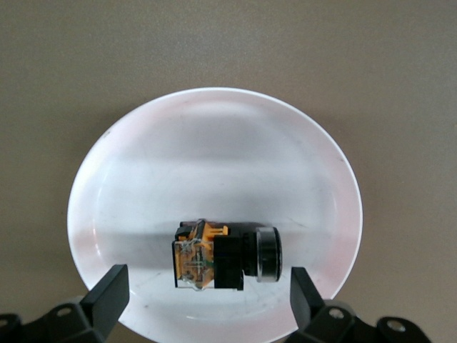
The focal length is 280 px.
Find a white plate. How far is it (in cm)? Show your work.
Location: (214, 143)
Edge pixels: (68, 215), (362, 215)
Size in pixels = 362 - 68 = 294 px
Actual size ≈ 18.0 cm
Distance = focal length × actual size / size in pixels = 280 × 18.0 / 294 = 17.1 cm
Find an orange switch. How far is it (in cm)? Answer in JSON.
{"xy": [225, 256], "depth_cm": 16.7}
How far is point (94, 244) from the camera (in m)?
0.18
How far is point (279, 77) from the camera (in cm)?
16.7
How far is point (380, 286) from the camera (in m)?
0.21
